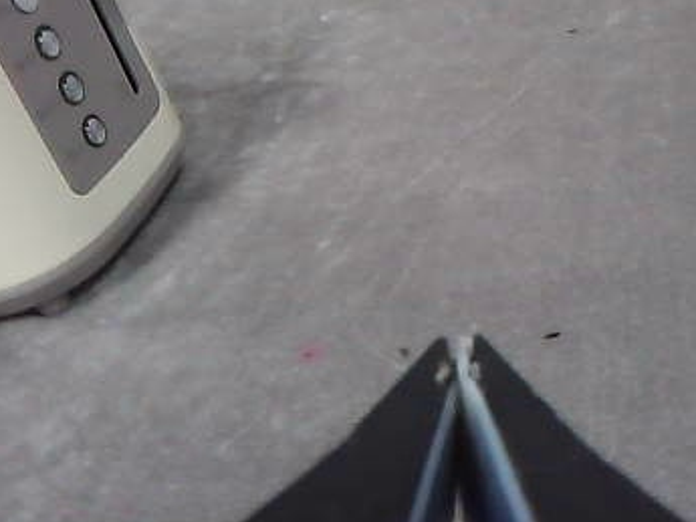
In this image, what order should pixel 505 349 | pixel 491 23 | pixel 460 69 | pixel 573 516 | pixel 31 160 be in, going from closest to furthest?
pixel 573 516, pixel 505 349, pixel 31 160, pixel 460 69, pixel 491 23

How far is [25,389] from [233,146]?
0.569 ft

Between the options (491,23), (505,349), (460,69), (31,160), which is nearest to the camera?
(505,349)

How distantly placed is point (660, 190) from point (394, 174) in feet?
0.412

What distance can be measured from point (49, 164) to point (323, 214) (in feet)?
0.371

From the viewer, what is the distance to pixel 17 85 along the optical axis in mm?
363

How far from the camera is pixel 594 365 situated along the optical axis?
287 millimetres

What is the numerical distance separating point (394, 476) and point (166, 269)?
0.333 metres

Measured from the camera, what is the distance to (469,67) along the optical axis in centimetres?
48.5

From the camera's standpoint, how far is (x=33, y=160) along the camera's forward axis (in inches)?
14.73

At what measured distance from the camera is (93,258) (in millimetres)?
403

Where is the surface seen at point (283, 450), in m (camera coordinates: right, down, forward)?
(-0.020, 0.061, 0.304)

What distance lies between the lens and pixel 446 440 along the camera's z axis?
10.6cm

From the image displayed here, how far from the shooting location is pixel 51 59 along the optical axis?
1.241 ft

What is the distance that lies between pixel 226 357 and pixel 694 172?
0.196 metres

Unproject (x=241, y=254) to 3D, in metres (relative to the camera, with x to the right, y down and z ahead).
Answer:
(-0.046, -0.003, 0.404)

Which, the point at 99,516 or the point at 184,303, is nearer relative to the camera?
the point at 99,516

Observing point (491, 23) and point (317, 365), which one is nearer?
point (317, 365)

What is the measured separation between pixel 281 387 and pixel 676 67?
9.58 inches

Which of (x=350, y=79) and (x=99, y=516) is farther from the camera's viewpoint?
(x=350, y=79)

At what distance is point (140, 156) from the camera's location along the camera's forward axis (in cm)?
42.8

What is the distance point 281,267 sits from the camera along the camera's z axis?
1.269ft

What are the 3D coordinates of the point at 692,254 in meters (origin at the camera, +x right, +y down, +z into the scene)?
(0.122, -0.002, 0.312)
